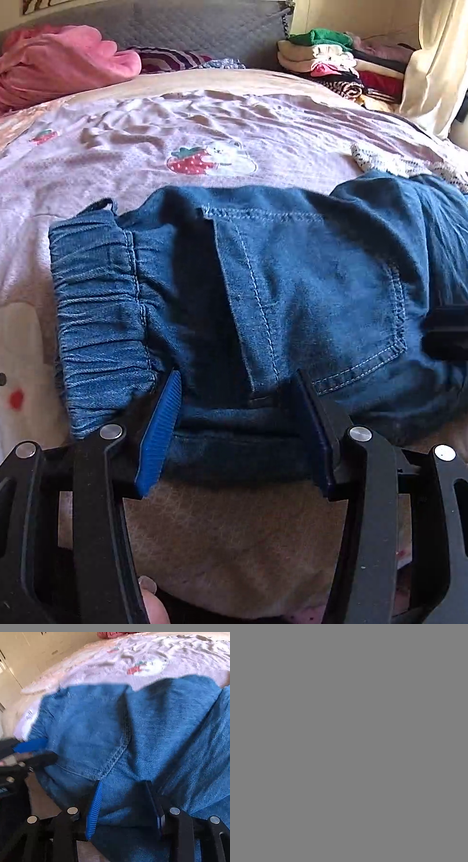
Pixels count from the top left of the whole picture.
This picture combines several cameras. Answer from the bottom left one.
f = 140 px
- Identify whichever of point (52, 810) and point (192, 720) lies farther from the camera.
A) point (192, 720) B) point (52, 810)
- B
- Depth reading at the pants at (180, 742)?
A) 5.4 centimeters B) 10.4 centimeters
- B
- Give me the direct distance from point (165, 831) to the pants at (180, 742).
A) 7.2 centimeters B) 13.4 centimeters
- A
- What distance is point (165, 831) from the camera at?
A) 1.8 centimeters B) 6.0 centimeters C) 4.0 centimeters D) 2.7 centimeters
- B
